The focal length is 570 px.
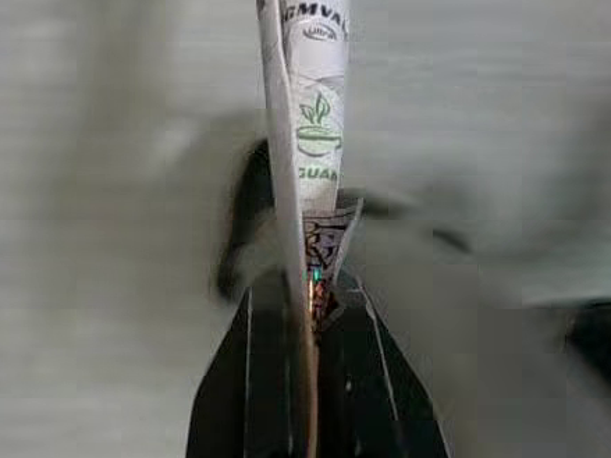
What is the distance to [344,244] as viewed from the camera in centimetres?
10.1

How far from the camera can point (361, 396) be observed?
2.92 inches

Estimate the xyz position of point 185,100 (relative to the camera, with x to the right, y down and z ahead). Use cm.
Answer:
(-11.7, -12.5, 53.8)

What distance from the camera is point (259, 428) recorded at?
70 mm

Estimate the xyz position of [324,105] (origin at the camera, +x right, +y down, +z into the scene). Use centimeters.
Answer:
(0.4, -2.6, 11.6)

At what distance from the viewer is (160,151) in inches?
21.43

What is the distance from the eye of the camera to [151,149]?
1.782 feet

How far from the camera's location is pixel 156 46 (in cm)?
52.5

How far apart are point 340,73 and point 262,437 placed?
0.261 ft

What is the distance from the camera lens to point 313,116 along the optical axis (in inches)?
4.50

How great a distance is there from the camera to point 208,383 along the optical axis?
0.264 feet

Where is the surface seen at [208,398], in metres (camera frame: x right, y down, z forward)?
(-0.013, 0.023, 0.077)

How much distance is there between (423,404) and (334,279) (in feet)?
0.084

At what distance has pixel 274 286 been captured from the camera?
0.094m
